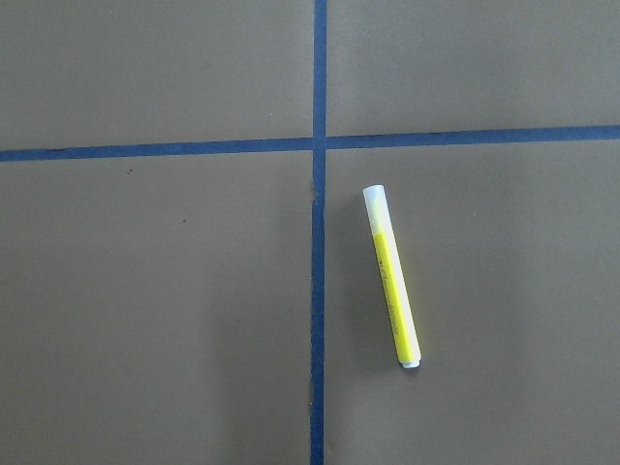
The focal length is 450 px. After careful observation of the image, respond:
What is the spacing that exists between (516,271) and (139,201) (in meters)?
0.299

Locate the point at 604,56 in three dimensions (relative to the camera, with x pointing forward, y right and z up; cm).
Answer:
(32.9, 21.7, 12.9)

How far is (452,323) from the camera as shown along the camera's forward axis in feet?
1.068

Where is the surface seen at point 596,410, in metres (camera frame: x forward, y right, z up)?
(0.305, 0.195, -0.123)

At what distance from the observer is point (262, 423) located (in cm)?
33.7

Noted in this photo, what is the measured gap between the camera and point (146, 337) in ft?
1.175

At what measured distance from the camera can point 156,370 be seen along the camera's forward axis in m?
0.354

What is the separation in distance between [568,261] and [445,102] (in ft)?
0.480

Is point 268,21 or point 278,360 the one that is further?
point 268,21

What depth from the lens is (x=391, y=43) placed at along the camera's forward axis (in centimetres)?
35.3

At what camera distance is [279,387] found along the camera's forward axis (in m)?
0.338

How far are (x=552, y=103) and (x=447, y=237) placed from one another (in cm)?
12.6

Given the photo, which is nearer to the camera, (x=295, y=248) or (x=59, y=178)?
(x=295, y=248)

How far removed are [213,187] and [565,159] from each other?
10.52 inches

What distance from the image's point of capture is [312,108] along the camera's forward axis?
1.173 ft

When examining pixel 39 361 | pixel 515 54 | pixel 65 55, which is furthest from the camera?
pixel 65 55

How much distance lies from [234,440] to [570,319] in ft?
0.851

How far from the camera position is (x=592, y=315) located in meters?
0.312

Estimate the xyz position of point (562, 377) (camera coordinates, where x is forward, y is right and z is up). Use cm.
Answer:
(31.1, 17.5, -10.2)

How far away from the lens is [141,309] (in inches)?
14.22

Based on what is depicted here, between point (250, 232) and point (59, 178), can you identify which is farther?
point (59, 178)

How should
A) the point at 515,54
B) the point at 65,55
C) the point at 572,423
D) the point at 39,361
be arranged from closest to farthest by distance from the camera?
the point at 572,423, the point at 515,54, the point at 39,361, the point at 65,55

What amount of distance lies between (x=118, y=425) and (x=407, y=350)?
0.767 feet
